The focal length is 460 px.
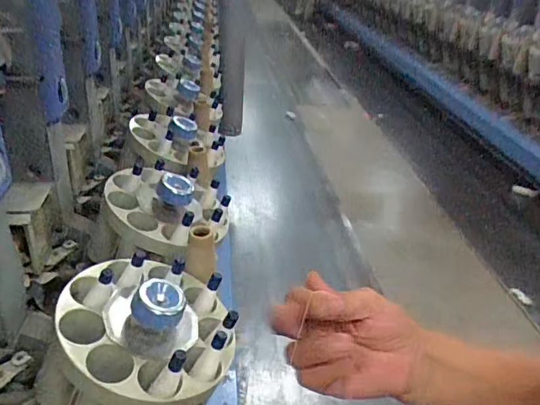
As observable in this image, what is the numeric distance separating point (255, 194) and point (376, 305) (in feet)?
6.57

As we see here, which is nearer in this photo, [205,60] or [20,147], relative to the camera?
[20,147]

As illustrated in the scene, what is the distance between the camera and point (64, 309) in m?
0.62

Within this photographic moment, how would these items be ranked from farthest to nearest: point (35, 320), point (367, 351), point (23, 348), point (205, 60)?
point (205, 60)
point (35, 320)
point (23, 348)
point (367, 351)

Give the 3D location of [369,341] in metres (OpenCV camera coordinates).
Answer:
(0.076, 0.106, 0.352)

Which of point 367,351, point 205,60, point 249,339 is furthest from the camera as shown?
point 249,339

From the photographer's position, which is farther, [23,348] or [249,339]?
[249,339]

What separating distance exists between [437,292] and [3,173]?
1740mm

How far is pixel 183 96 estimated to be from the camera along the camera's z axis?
4.091ft

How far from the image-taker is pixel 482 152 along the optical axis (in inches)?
85.40

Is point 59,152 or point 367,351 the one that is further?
point 59,152

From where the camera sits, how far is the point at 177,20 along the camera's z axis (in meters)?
1.56

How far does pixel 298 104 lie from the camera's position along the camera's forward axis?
2.60 m

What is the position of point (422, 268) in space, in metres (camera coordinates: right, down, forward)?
(0.624, 0.271, 1.893)

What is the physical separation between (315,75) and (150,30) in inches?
44.88

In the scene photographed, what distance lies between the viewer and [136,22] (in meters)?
1.55

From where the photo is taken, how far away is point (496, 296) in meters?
2.01

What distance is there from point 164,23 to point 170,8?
8.0cm

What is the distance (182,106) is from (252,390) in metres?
0.90

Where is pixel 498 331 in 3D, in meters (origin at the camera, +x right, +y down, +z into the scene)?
(0.982, 0.553, 1.984)

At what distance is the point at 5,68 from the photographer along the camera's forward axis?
721mm

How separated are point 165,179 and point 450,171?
1.71 m

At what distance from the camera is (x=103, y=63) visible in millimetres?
1214
